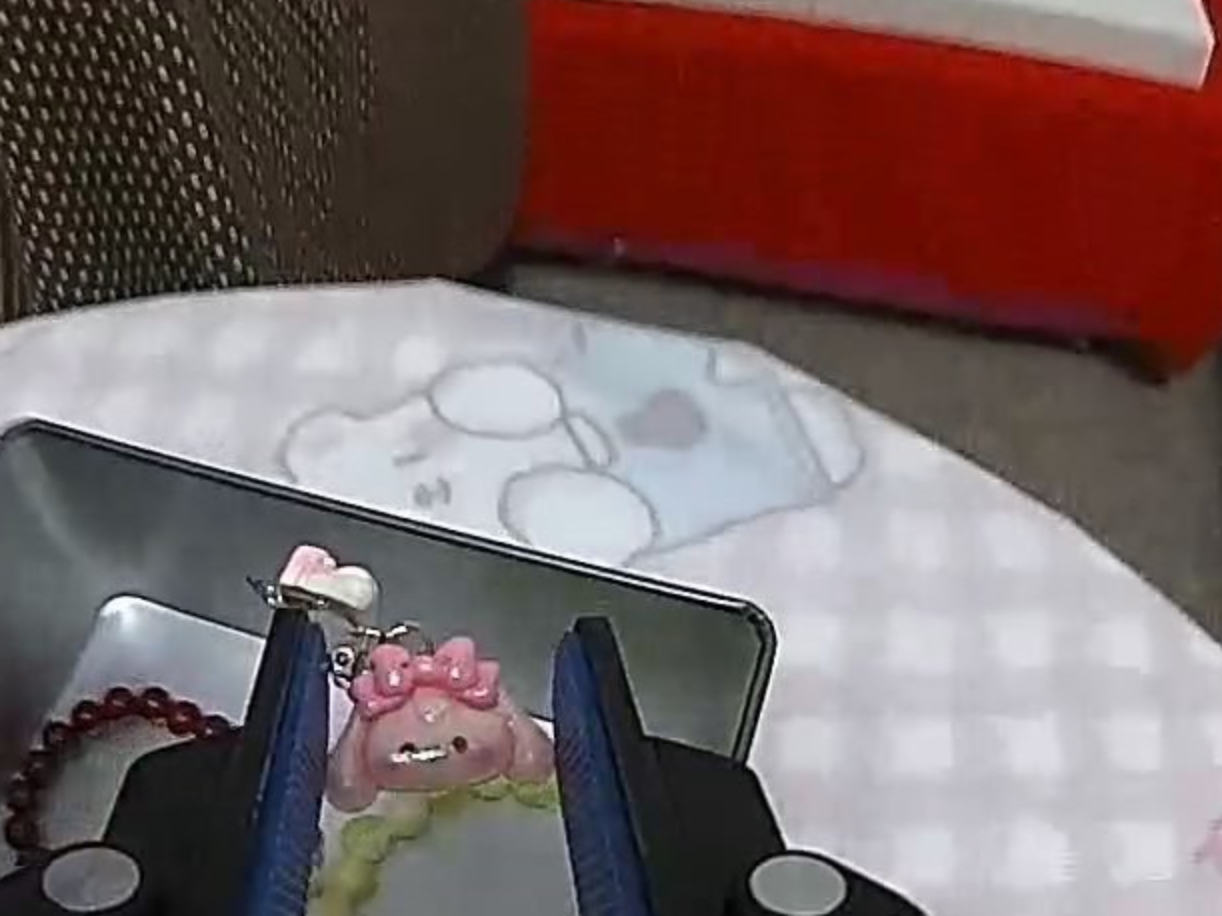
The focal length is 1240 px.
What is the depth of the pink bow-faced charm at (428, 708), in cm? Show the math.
Real size ≈ 1.5 cm
Edge pixels: (420, 654), (442, 791)
Size in pixels = √((442 − 420)² + (791 − 654)²) = 139 px
Distance = focal length × real size ÷ size in pixels = 1240 × 1.5 ÷ 139 = 13.4 cm
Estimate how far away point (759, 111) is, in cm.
101.3
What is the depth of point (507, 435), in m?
0.29
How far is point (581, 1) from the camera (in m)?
1.02
